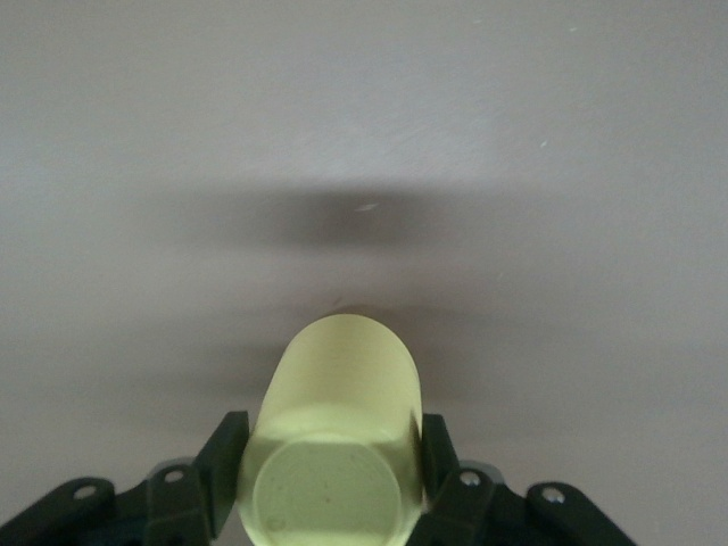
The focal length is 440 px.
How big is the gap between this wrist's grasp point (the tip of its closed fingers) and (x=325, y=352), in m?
0.031

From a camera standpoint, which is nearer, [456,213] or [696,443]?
[456,213]

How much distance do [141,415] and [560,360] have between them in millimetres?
233

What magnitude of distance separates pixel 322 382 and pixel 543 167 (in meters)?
0.154

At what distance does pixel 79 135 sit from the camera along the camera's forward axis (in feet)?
0.717

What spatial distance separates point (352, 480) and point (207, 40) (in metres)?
0.204

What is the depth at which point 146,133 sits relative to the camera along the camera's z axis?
21.8 cm

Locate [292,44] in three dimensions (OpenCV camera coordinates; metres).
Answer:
(-0.035, -0.110, 0.209)

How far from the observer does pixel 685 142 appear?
21.4 cm

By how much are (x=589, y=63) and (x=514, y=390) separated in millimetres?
169

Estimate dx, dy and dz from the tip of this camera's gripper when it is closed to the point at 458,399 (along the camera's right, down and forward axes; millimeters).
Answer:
(61, 9, 77)

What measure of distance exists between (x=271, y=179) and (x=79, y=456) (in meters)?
0.196

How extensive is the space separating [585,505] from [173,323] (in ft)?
0.678

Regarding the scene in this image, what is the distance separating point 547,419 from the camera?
24.1cm

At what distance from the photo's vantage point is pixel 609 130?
8.40 inches

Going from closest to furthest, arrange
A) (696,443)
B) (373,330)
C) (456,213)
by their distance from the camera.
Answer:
(373,330) < (456,213) < (696,443)

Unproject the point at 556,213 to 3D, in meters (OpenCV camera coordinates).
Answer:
(0.096, -0.031, 0.221)

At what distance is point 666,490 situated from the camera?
24.8cm

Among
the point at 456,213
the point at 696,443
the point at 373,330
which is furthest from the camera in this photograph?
the point at 696,443

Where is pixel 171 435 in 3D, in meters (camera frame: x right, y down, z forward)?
(-0.111, 0.091, 0.248)

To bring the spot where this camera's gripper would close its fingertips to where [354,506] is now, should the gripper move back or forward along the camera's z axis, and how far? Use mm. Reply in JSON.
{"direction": "back", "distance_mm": 39}

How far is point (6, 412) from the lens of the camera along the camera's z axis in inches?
9.74

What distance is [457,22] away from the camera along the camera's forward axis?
0.206 meters

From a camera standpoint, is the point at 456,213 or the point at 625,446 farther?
the point at 625,446

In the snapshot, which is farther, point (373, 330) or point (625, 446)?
point (625, 446)

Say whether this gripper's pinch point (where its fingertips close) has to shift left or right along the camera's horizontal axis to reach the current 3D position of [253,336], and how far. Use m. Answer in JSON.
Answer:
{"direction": "left", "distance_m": 0.050}

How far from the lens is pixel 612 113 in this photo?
21.2 cm
